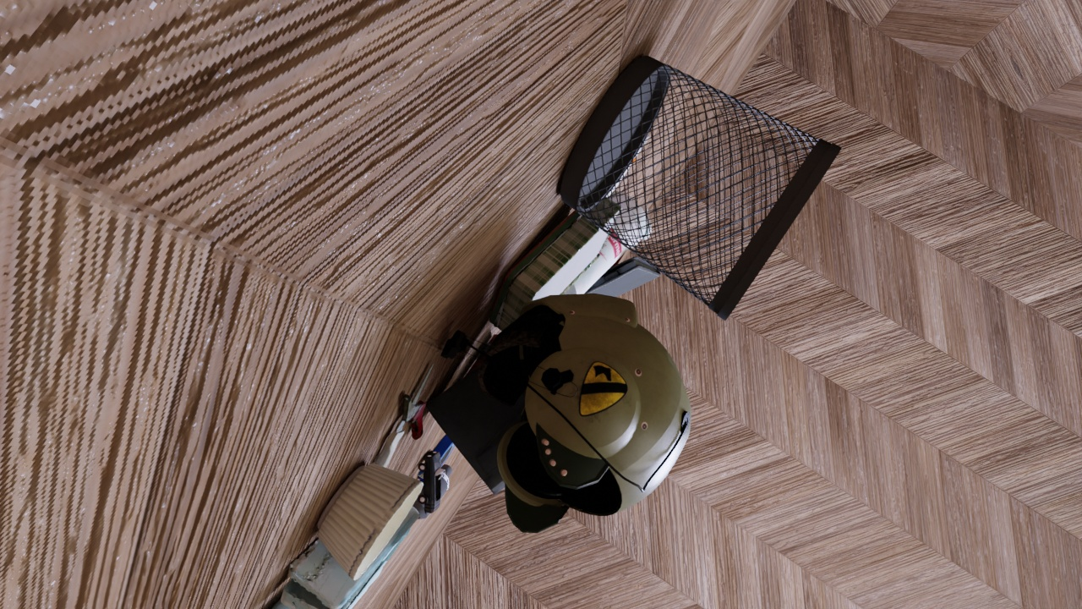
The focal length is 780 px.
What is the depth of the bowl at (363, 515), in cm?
79.0
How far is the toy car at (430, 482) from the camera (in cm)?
120.0
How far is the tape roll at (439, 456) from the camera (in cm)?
128.9
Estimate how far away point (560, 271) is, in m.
0.96
